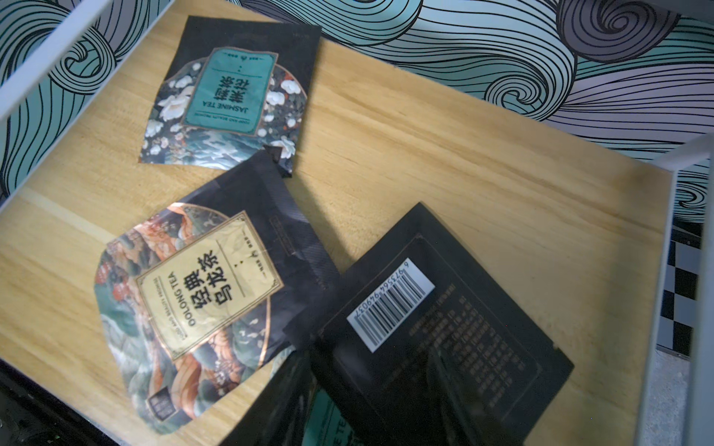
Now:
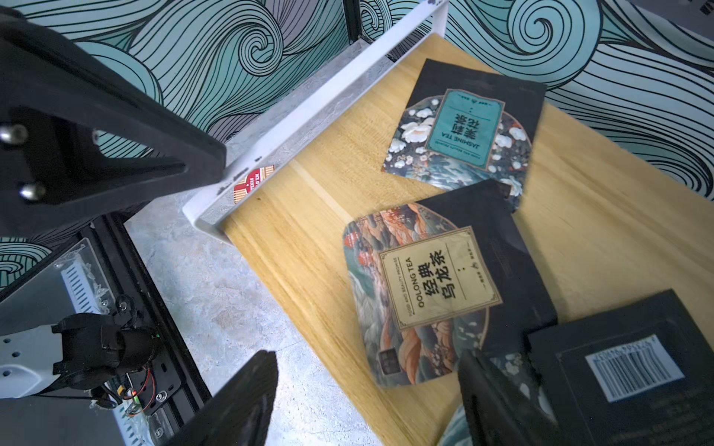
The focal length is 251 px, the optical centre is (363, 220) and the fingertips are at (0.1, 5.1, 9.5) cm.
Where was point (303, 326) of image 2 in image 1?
[66, 389]
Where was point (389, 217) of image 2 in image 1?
[149, 229]
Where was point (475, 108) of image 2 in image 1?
[245, 66]
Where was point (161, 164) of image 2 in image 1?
out of view
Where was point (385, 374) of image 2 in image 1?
[162, 421]
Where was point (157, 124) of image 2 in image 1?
out of view
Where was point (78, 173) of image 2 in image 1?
out of view
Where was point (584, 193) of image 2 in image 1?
[365, 124]
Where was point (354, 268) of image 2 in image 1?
[109, 308]
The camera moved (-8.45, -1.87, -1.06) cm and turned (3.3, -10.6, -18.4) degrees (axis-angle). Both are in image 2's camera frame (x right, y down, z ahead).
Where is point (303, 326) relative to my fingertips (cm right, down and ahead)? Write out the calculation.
In image 1: (66, 389)
Lens distortion: small
With the camera's turn undone = (66, 389) rotated by (-3.3, 10.6, 18.4) degrees = (121, 296)
Parallax in x = 121 - 303 = -182 px
Pixels from centre = 121 - 363 = -242 px
Depth = (focal length * move right - pixels from centre * move ahead) / parallax = (251 * (-8.45) - (-242) * (-1.06)) / (-182) = (-2120.95 - 256.52) / (-182) = -2377.47 / (-182) = 13.1 cm
Right of the camera ≈ -3.1 cm
Down from the camera ≈ 5.2 cm
Offset = (right, down, depth) - fingertips = (-3.1, 5.2, 13.1) - (0.1, 5.1, 9.5) = (-3.2, 0.1, 3.6) cm
Would closing now pinch that exact spot? no
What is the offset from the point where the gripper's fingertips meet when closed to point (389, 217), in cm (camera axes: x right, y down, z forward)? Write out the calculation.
In image 1: (149, 229)
Lens distortion: small
With the camera's turn undone = (149, 229) rotated by (-3.3, 10.6, 18.4) degrees = (224, 189)
Parallax in x = 224 - 389 = -165 px
Pixels from centre = 224 - 363 = -139 px
Depth = (focal length * move right - pixels from centre * move ahead) / parallax = (251 * (-8.45) - (-139) * (-1.06)) / (-165) = (-2120.95 - 147.34) / (-165) = -2268.29 / (-165) = 13.7 cm
Right of the camera = (x - centre x) * depth / focal length = (389 - 363) * 13.7 / 251 = 1.4 cm
Down from the camera = (y - centre y) * depth / focal length = (217 - 220) * 13.7 / 251 = -0.2 cm
Offset = (right, down, depth) - fingertips = (1.4, -0.2, 13.7) - (0.1, 5.1, 9.5) = (1.3, -5.3, 4.2) cm
Would closing now pinch that exact spot? no
